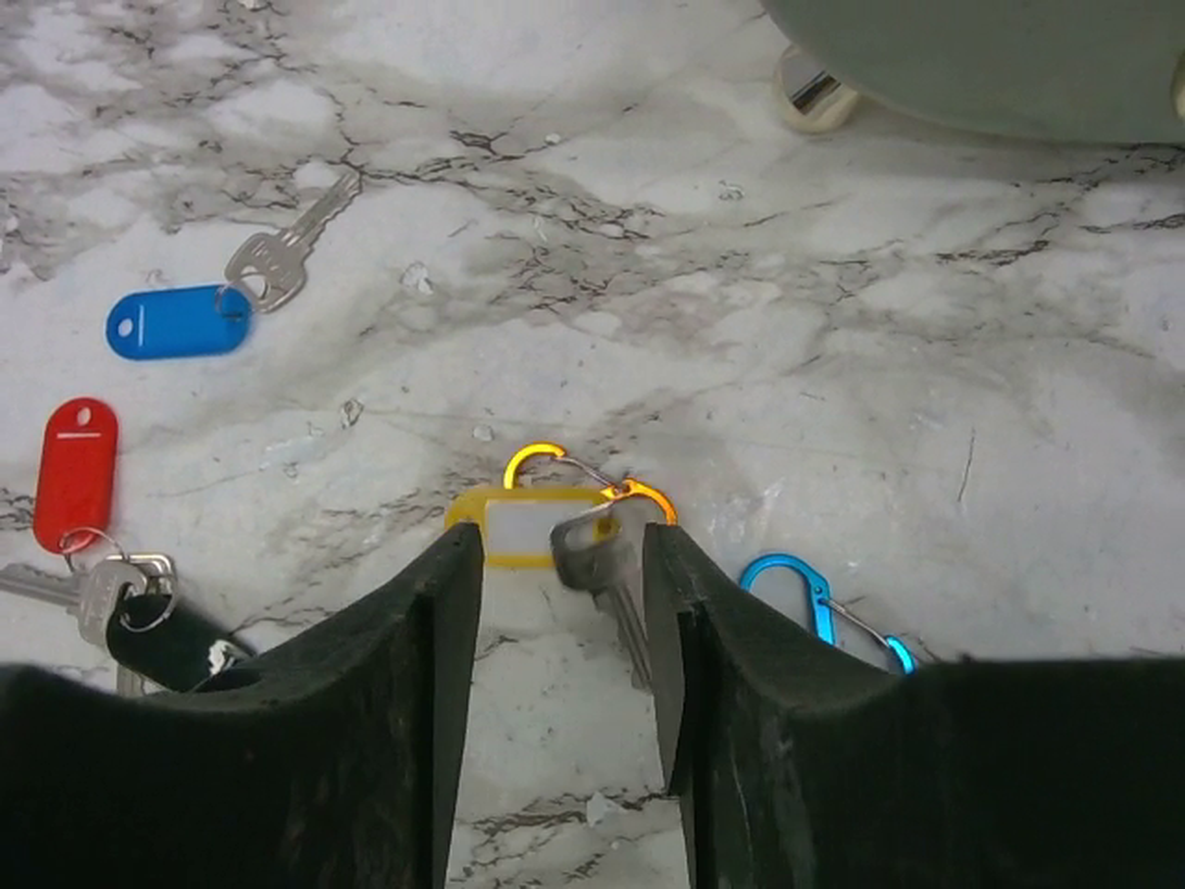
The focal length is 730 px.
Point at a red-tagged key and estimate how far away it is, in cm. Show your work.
Location: (76, 482)
Opposite edges: (39, 471), (114, 481)
Apparent span = √((114 − 39)² + (481 − 471)²) = 76 px
True span ≈ 2.4 cm
Depth = focal length × true span / apparent span = 730 × 2.4 / 76 = 23.1 cm
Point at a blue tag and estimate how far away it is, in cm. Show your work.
Location: (182, 323)
Opposite edges: (175, 290), (181, 356)
Apparent span = √((181 − 175)² + (356 − 290)²) = 66 px
True span ≈ 2.1 cm
Depth = focal length × true span / apparent span = 730 × 2.1 / 66 = 23.2 cm
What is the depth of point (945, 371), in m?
0.203
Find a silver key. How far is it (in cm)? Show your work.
Location: (273, 258)
Opposite edges: (246, 296), (355, 172)
Apparent span = √((355 − 246)² + (296 − 172)²) = 165 px
True span ≈ 5.2 cm
Depth = focal length × true span / apparent span = 730 × 5.2 / 165 = 23.0 cm
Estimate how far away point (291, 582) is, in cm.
21.4
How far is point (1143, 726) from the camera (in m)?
0.032
